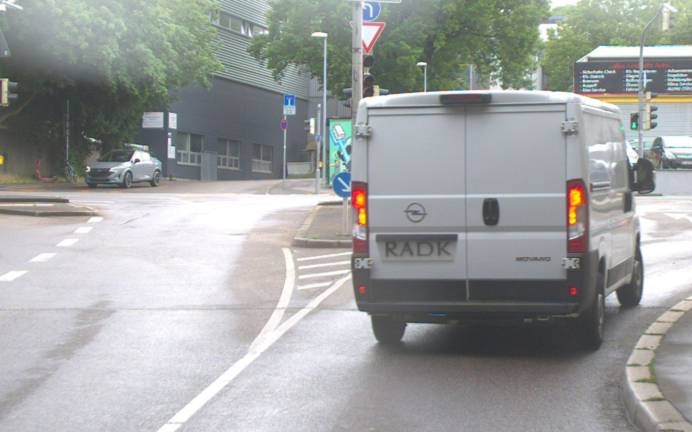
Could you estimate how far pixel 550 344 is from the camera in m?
13.3

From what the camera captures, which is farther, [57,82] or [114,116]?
[114,116]

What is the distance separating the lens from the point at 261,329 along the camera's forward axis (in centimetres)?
1598

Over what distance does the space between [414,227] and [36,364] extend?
3231 millimetres

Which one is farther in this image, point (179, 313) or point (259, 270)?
point (259, 270)

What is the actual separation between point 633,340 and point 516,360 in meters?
1.95

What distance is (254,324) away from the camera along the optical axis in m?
16.5

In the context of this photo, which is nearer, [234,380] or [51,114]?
[234,380]

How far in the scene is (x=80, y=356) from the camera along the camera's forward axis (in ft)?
45.9

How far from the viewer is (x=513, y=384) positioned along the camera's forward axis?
42.6ft

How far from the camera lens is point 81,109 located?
76.4 meters

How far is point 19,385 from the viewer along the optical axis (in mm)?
12209

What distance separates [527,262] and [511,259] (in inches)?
5.3

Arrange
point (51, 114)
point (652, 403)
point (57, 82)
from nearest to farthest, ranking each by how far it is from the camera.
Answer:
point (652, 403) → point (57, 82) → point (51, 114)

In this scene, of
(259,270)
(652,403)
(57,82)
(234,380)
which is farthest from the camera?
(57,82)

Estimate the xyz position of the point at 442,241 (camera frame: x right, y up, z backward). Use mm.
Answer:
(784, -204, -13696)

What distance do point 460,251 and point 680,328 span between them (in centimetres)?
249

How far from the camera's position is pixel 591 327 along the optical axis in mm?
13921

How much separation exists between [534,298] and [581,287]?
1.36 ft

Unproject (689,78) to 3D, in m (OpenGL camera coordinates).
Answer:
(16.13, 6.40, -78.93)

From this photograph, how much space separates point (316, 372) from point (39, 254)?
13.0m

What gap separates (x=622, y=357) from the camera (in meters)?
14.1

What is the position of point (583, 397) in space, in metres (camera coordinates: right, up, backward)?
(1.75, -1.32, -12.37)
